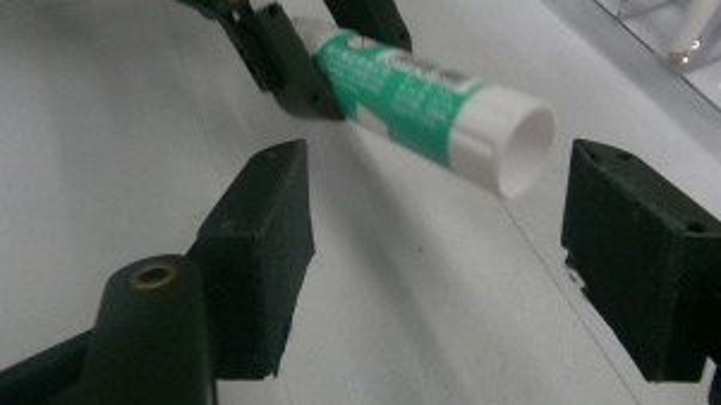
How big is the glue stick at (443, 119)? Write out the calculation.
Actual size ≈ 6.4 cm
Opposite edges: (328, 78), (544, 156)
Apparent size = √((544 − 328)² + (156 − 78)²) = 230 px
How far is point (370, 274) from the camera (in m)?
0.173
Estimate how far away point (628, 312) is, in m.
0.081
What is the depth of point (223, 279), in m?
0.072
